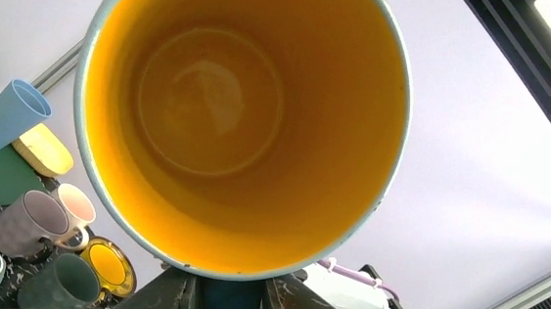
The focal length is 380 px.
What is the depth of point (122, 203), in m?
0.093
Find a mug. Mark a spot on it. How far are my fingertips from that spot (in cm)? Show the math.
Where the fingertips would meet: at (234, 251), depth ≈ 14.9 cm
Mug: at (241, 114), depth ≈ 15.8 cm
Forward = object depth - fingertip depth = 15.8 - 14.9 = 0.9 cm
Right of the fingertips ≈ 0.3 cm
Down from the fingertips ≈ -5.5 cm
Straight-line distance = √(forward² + right² + down²) = √(0.9² + 0.3² + (-5.5)²) = 5.6 cm
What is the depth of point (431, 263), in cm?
83.2
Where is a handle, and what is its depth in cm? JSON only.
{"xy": [82, 230], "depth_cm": 68.6}
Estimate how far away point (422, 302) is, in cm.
84.4
